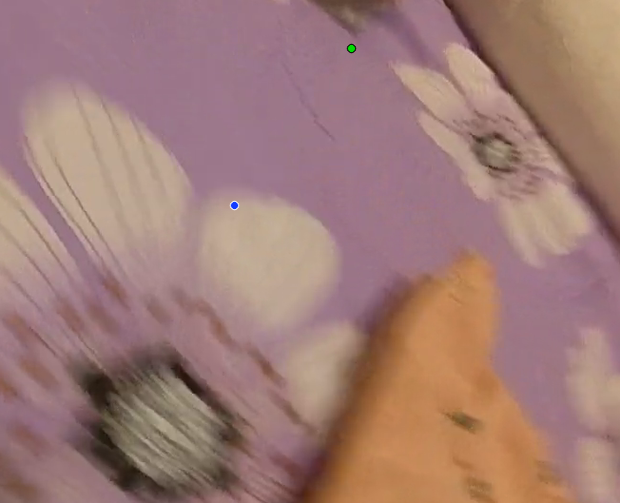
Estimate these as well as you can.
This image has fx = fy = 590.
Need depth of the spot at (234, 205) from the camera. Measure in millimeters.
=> Around 245 millimeters.
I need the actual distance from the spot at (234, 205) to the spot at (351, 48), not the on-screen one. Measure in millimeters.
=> 295 millimeters or so.
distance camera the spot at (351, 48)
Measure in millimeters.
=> That's 484 millimeters.
